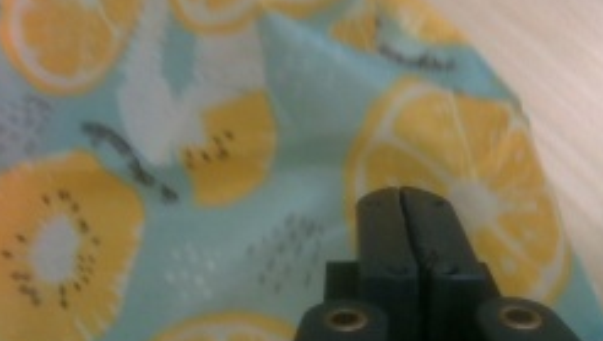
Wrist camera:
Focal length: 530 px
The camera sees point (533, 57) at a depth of 212 mm.
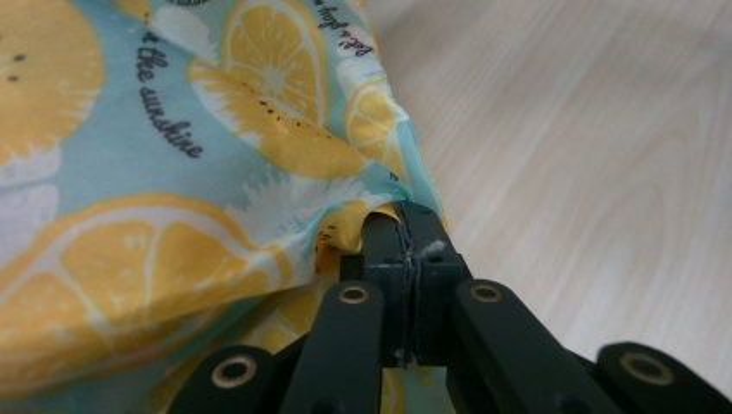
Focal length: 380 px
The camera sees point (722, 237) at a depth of 145 mm.
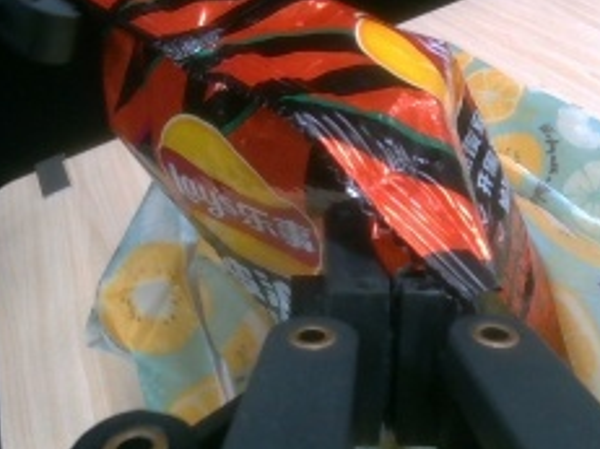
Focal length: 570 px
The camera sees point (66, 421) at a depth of 276 mm.
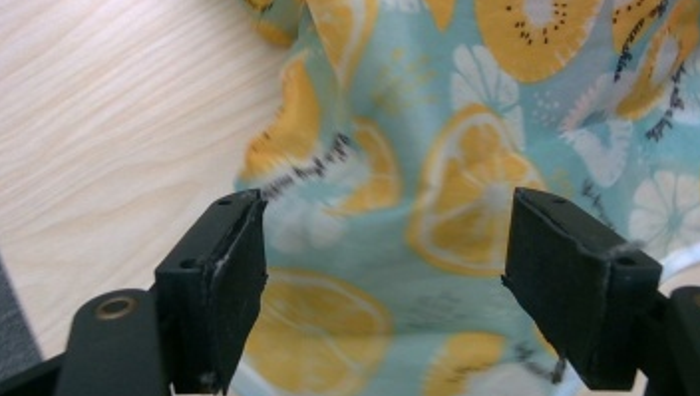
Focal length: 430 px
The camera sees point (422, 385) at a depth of 154 mm.
